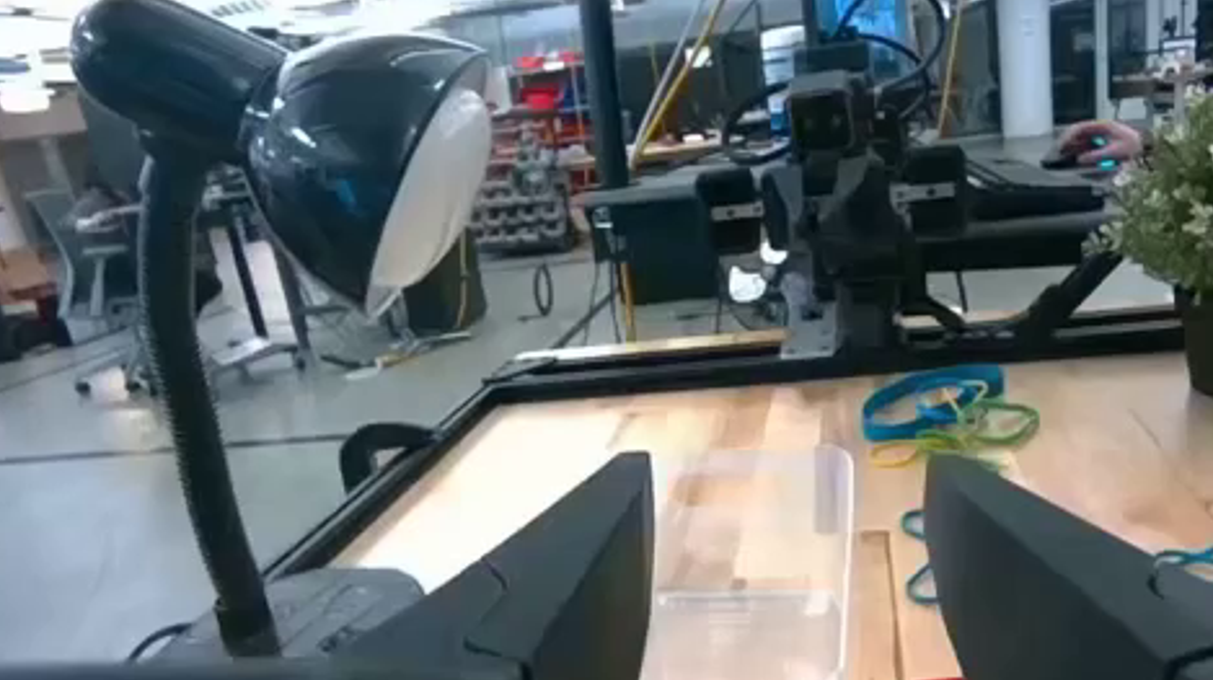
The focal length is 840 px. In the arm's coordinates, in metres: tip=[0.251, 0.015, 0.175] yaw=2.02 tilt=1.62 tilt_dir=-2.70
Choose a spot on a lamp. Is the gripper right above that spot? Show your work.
Lamp: at (350, 120)
Going straight down, the gripper lands: below the picture
Error right in the picture: about -0.142 m
Error up in the picture: about 0.226 m
Picture right, in the arm's axes = (cos(yaw), sin(yaw)) = (cos(2.02), sin(2.02)) = (-0.434, 0.901)
Picture up, in the arm's axes = (-sin(yaw), cos(yaw)) = (-0.901, -0.434)
Move = error right * picture right + error up * picture up = -0.142 * (-0.434, 0.901) + 0.226 * (-0.901, -0.434) = (-0.142, -0.226) m
Target = tip + move = (0.251, 0.015) + (-0.142, -0.226) = (0.109, -0.211) m
Length of the move = sqrt((-0.142)^2 + (-0.226)^2) = 0.267 m
Lined up (within 0.02 m)? 0.267 >= 0.02, so no
